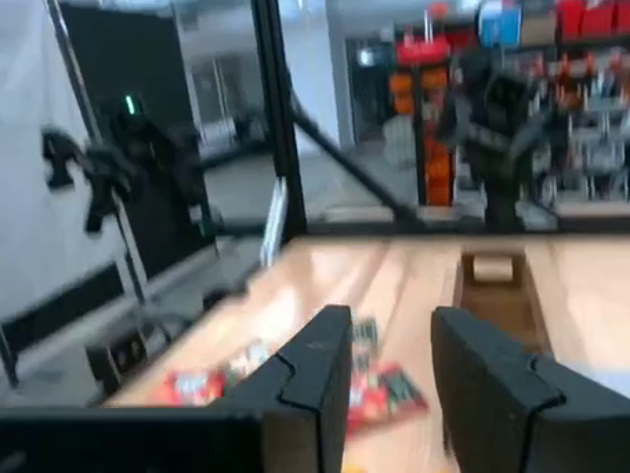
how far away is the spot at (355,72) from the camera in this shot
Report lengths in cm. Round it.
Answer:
Approx. 330 cm.
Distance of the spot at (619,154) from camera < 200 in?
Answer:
Yes.
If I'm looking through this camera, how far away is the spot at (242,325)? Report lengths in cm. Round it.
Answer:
Approx. 53 cm.
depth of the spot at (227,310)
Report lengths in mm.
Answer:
Approx. 579 mm.
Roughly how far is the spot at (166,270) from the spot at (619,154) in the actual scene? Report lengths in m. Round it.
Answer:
Approx. 2.52 m.
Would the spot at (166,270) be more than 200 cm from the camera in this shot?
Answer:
Yes.
